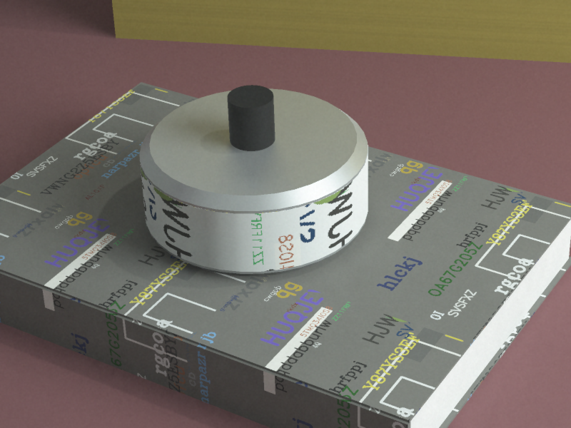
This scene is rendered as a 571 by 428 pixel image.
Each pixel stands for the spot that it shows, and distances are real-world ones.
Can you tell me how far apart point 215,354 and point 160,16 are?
0.28m

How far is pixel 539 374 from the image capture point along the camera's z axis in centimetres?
53.8

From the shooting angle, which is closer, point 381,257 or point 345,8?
point 381,257

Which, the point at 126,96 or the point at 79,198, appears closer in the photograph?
the point at 79,198

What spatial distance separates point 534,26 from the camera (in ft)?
2.37

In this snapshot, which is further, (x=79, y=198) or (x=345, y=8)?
(x=345, y=8)

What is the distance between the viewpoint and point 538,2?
716mm

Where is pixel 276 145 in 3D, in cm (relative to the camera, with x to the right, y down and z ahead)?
(-0.3, -2.5, 55.8)

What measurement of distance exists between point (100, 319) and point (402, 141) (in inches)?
7.56

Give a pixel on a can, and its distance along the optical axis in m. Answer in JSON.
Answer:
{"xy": [256, 190], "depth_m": 0.532}

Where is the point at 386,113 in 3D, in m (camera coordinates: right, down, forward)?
(0.046, -0.046, 0.695)

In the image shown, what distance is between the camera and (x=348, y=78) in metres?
0.72

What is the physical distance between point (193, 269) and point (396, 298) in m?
0.08

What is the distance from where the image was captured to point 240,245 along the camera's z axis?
537 millimetres

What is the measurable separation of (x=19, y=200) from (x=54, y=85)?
5.57 inches

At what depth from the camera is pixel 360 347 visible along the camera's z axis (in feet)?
1.69

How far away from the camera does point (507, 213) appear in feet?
1.90

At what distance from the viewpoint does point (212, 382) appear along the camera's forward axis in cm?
52.4
